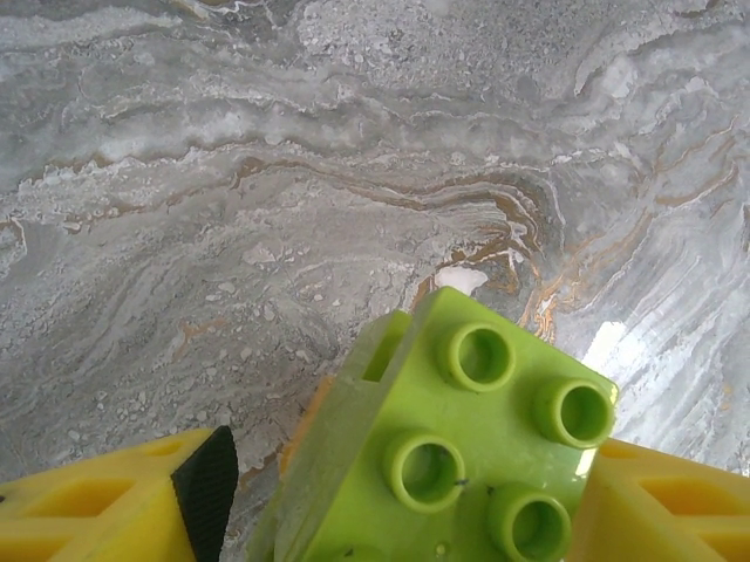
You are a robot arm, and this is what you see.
How much do the fingers need to go left or right to get in line with the green toy block (cm)? Roughly 0.8 cm to the right for the green toy block.
How much do I need to move up or down, in my own frame, to center the gripper on the green toy block (cm)? Target offset 2.5 cm up.
